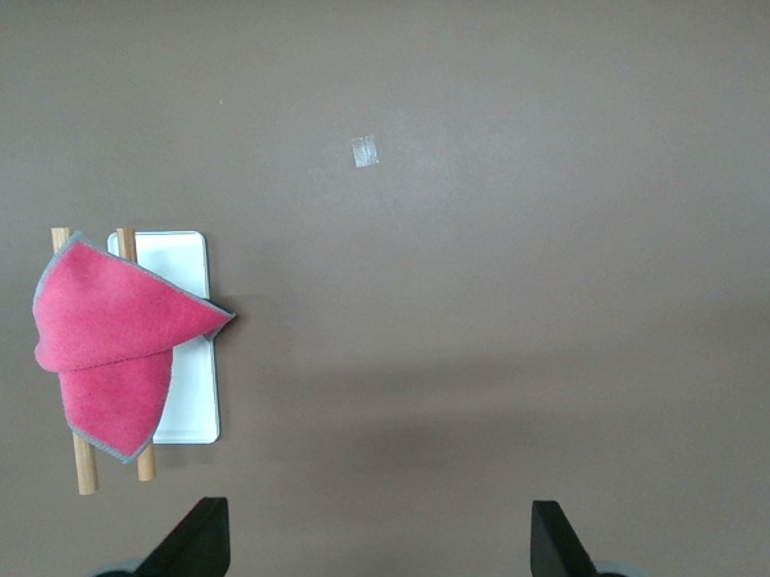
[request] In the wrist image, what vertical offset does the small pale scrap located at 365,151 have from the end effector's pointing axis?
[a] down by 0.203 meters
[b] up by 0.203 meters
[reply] b
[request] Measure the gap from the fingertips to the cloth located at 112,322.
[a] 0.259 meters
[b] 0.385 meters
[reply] b
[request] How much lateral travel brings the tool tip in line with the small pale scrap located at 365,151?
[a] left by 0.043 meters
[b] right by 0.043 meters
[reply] a
